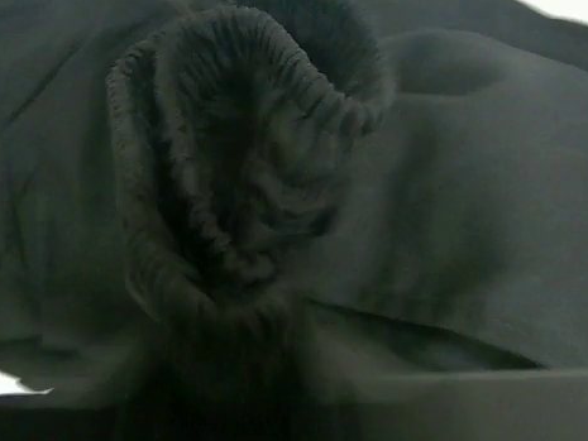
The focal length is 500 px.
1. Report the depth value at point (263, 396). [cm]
Maybe 11.3 centimeters.
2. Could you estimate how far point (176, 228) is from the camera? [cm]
It's roughly 11.6 centimeters from the lens.
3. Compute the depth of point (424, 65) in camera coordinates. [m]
Looks like 0.220 meters.
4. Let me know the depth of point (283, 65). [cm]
Looks like 12.2 centimeters.
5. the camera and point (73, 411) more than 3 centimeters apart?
Yes
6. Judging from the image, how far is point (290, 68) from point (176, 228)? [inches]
Roughly 1.9 inches.
